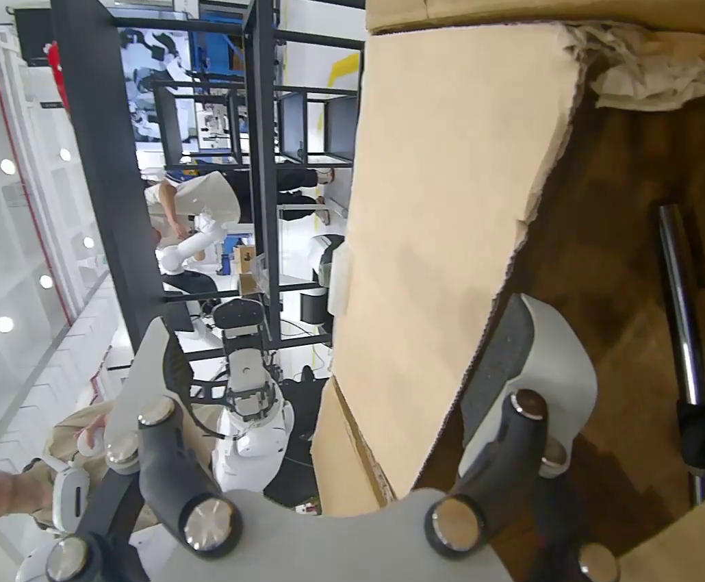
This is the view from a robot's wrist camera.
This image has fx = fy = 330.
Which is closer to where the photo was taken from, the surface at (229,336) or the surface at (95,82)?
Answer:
The surface at (229,336)
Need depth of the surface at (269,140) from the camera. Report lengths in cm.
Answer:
67.8 cm
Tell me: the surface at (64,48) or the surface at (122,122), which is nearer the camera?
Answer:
The surface at (64,48)
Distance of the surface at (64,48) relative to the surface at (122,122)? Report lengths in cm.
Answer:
23.7 cm
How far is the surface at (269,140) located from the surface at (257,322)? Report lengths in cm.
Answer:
45.2 cm
